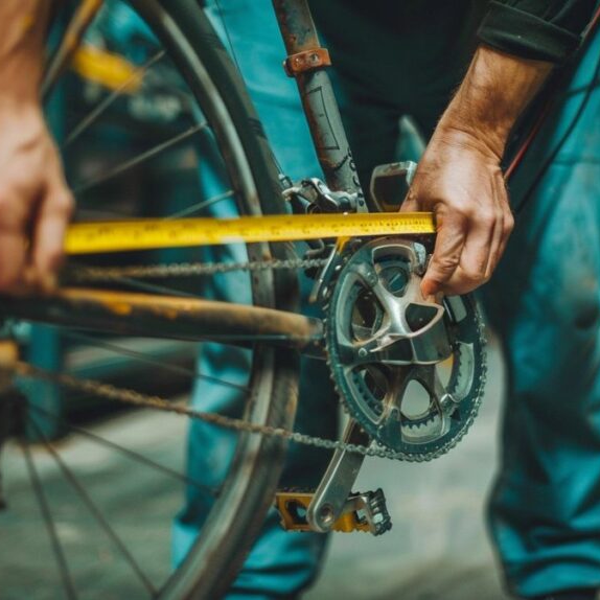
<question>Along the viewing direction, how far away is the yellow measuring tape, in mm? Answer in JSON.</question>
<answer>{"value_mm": 1089}</answer>
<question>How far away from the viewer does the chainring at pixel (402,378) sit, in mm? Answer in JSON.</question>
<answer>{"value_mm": 1212}</answer>
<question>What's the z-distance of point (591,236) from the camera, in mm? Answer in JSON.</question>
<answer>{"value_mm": 1465}</answer>
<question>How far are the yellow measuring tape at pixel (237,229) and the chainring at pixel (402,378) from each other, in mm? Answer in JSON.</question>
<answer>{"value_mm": 222}</answer>
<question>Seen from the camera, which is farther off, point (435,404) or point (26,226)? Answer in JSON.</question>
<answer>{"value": "point (435,404)"}</answer>
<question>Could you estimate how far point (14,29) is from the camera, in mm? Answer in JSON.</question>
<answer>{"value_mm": 989}</answer>
